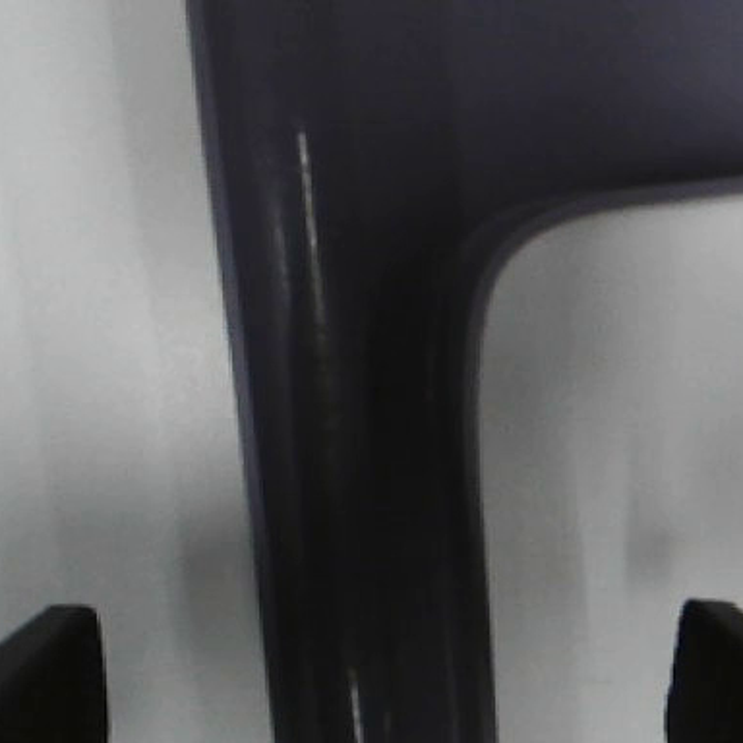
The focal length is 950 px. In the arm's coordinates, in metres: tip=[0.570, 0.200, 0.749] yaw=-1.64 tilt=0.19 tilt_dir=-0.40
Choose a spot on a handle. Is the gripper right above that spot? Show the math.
Handle: at (353, 482)
Going straight down, the gripper lands at: (376, 617)
Offset right in the picture ≈ -0.003 m
Offset up in the picture ≈ 0.020 m
Picture right, in the arm's axes = (cos(yaw), sin(yaw)) = (cos(-1.64), sin(-1.64)) = (-0.069, -0.998)
Picture up, in the arm's axes = (-sin(yaw), cos(yaw)) = (0.998, -0.069)
Move = offset right · picture right + offset up · picture up = -0.003 · (-0.069, -0.998) + 0.020 · (0.998, -0.069) = (0.020, 0.002) m
Target = tip + move = (0.570, 0.200) + (0.020, 0.002) = (0.590, 0.202) m
Distance to move = √(0.020² + 0.002²) = 0.02010 m
Lined up (within 0.02 m)? 0.02010 ≥ 0.02, so no
